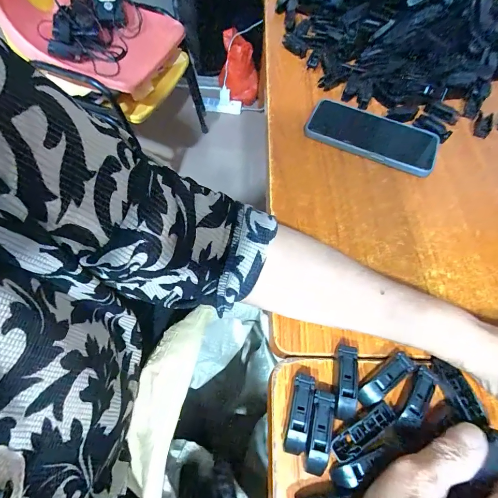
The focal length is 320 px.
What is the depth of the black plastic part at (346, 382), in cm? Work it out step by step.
Opposite edges: (346, 344), (345, 421)
Physical size ≈ 6.2 cm
Apparent size = √((346 - 345)² + (421 - 344)²) = 77 px
Distance = focal length × physical size / apparent size = 320 × 6.2 / 77 = 25.8 cm
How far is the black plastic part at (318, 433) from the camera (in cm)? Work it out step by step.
Opposite edges: (326, 390), (314, 475)
Physical size ≈ 6.4 cm
Apparent size = √((326 - 314)² + (475 - 390)²) = 86 px
Distance = focal length × physical size / apparent size = 320 × 6.4 / 86 = 23.8 cm
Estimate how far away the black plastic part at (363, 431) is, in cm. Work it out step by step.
Opposite edges: (335, 454), (392, 408)
Physical size ≈ 5.6 cm
Apparent size = √((392 - 335)² + (454 - 408)²) = 73 px
Distance = focal length × physical size / apparent size = 320 × 5.6 / 73 = 24.5 cm
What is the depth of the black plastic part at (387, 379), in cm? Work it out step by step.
Opposite edges: (359, 402), (409, 356)
Physical size ≈ 5.6 cm
Apparent size = √((409 - 359)² + (402 - 356)²) = 68 px
Distance = focal length × physical size / apparent size = 320 × 5.6 / 68 = 26.4 cm
